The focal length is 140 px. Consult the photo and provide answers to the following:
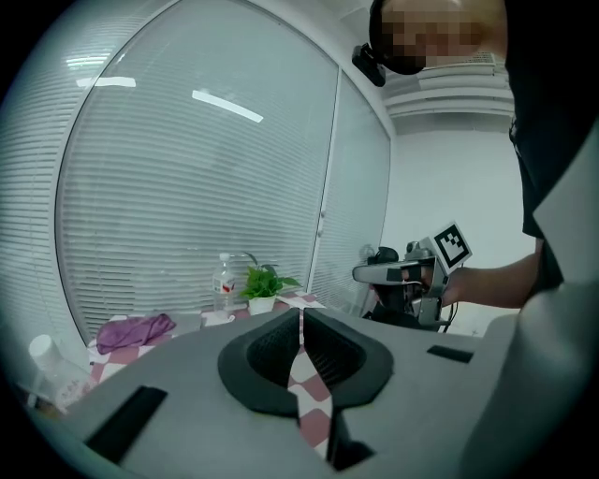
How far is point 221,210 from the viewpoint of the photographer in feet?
1.510

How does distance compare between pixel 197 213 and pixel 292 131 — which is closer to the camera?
pixel 197 213

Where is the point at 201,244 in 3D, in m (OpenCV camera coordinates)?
(-0.346, 0.021, 0.437)

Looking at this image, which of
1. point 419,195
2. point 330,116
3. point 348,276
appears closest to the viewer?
point 330,116

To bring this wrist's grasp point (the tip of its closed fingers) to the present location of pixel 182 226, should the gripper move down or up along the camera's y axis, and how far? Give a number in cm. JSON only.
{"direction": "up", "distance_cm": 9.2}

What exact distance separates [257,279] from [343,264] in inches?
28.63

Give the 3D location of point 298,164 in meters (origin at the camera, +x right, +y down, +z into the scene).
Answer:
(-0.010, -0.352, 0.618)

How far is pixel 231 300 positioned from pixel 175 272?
222mm

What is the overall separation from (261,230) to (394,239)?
1.512 m

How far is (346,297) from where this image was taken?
47.38 inches

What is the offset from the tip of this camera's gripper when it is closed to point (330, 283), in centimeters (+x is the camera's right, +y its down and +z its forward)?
(21.2, 27.3, 86.4)

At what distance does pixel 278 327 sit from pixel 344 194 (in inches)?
36.43

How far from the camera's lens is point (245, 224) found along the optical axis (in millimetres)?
529

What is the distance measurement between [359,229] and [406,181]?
995 mm

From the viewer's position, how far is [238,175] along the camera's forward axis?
46.6 cm

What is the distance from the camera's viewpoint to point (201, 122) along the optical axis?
33.2 centimetres

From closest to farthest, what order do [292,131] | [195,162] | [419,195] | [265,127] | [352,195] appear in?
[195,162] < [265,127] < [292,131] < [352,195] < [419,195]

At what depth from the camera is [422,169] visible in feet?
4.025

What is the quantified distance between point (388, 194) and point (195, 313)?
198.3cm

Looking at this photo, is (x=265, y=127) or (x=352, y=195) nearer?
(x=265, y=127)

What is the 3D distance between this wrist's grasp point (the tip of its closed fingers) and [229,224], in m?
0.476

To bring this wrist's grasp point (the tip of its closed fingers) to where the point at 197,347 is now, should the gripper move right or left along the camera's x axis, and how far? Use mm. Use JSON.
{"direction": "left", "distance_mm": 54}

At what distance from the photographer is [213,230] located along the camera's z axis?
1.496ft

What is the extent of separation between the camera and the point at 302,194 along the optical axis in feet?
2.220

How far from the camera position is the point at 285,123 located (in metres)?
0.523

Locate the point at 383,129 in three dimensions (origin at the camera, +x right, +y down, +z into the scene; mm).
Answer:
(894, -1178, 1162)

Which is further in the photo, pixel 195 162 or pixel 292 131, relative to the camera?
pixel 292 131
